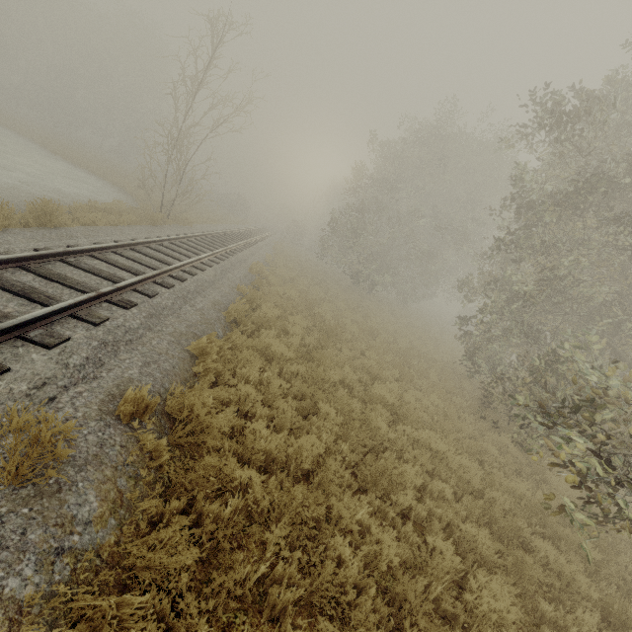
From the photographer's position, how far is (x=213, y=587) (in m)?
2.94

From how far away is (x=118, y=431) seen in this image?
12.3 ft

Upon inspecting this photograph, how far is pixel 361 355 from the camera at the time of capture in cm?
1220

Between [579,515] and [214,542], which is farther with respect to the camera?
[579,515]

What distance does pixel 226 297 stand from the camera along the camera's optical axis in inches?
392

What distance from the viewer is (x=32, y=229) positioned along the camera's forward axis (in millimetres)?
8219

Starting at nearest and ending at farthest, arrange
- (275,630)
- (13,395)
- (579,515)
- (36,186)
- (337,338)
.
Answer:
(275,630)
(13,395)
(579,515)
(337,338)
(36,186)

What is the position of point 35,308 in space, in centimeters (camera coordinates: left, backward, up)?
(435, -489, 11)

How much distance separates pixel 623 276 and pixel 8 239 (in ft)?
53.5

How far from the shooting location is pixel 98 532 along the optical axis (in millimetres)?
2930

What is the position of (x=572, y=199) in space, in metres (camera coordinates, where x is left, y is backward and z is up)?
(-7.09, -8.74, 3.21)

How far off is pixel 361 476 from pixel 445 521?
1.56 m

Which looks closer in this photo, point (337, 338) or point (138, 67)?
point (337, 338)

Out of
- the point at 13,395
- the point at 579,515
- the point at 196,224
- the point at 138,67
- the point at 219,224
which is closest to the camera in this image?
the point at 13,395

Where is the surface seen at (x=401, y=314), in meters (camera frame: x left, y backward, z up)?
(-6.87, -25.41, 0.12)

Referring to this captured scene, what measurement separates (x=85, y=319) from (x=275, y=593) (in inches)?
186

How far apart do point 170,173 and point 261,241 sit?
27311mm

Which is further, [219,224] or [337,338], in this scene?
[219,224]

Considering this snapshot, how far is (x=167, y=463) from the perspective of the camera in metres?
3.94

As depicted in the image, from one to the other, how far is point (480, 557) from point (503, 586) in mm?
439

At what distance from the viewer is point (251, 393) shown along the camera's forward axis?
5.99 m

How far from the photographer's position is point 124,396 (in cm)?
390

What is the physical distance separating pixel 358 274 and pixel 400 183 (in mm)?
7973
